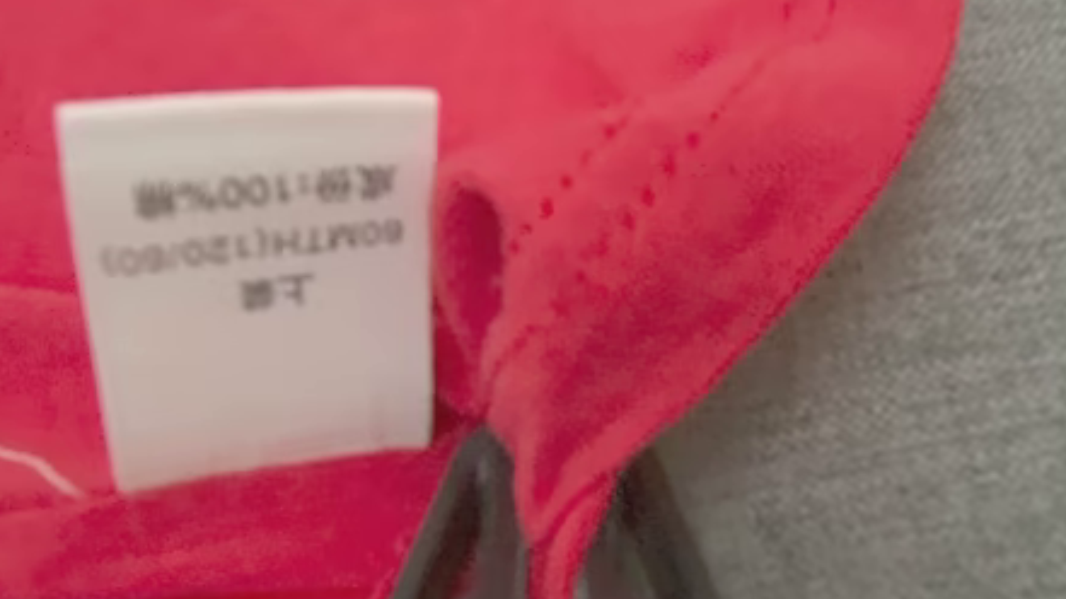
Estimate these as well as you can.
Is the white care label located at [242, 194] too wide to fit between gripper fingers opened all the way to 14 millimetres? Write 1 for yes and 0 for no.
1
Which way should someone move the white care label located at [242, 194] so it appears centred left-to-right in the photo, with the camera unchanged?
Right.
